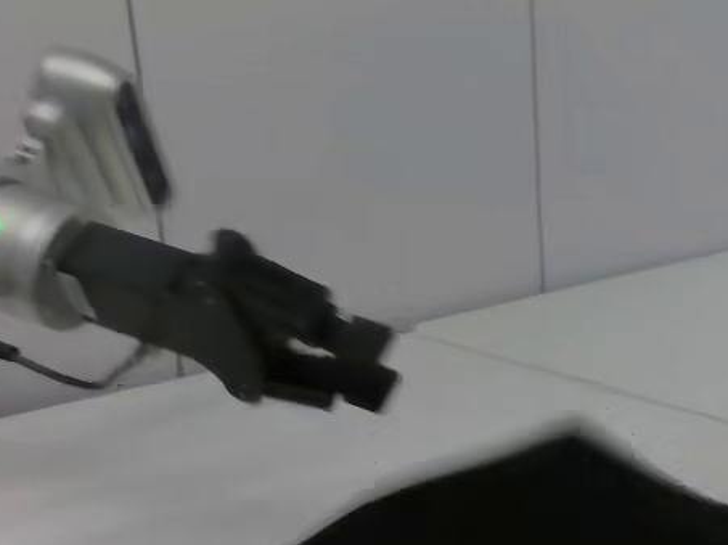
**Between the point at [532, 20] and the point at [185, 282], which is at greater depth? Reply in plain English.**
I think the point at [532, 20].

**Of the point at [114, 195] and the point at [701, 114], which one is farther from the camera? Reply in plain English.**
The point at [701, 114] is more distant.

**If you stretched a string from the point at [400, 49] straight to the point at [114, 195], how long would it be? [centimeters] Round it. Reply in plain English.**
They're about 43cm apart.

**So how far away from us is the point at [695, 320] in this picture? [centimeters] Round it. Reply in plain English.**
It's 84cm away.

